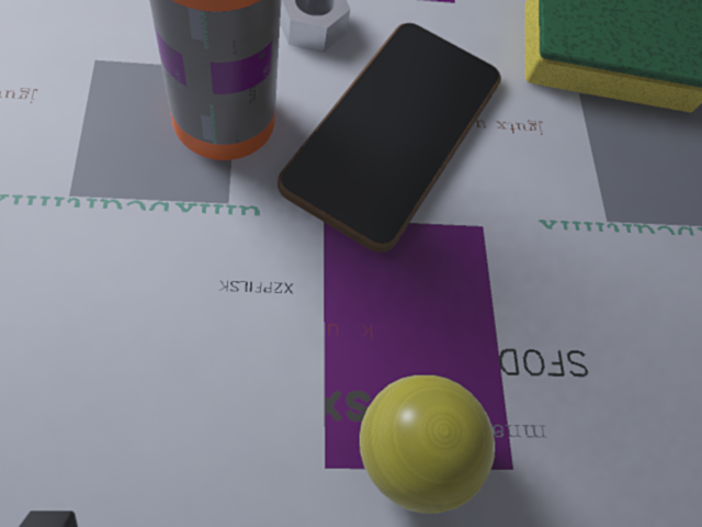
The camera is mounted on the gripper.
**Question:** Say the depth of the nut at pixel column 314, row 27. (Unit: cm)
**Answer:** 37.2 cm

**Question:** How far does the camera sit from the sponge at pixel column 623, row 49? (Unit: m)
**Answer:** 0.385 m

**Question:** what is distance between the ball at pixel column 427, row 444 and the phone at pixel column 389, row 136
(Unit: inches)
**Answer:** 7.2 in

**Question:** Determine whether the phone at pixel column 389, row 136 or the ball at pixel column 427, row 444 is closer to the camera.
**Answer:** the ball

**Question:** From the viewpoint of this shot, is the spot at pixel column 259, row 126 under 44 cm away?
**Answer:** yep

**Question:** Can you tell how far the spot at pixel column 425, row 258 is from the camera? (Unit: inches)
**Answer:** 13.3 in

